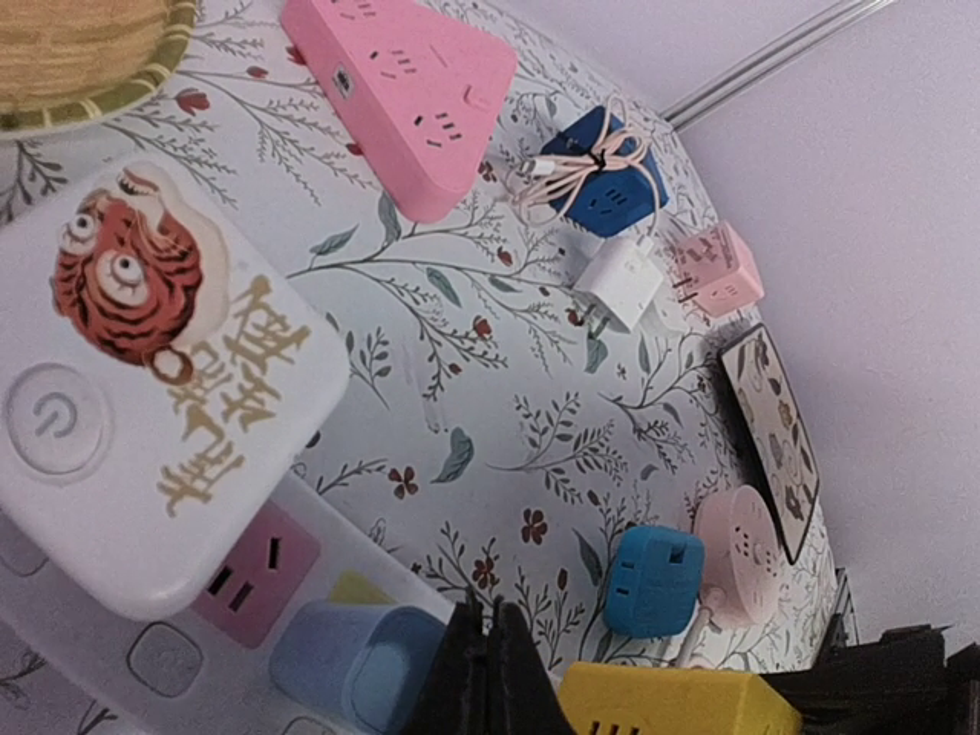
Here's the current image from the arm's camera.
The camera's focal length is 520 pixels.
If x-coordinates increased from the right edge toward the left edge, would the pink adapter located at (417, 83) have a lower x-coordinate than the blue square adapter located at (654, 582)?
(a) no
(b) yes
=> a
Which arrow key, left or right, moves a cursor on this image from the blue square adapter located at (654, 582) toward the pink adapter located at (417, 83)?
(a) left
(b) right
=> a
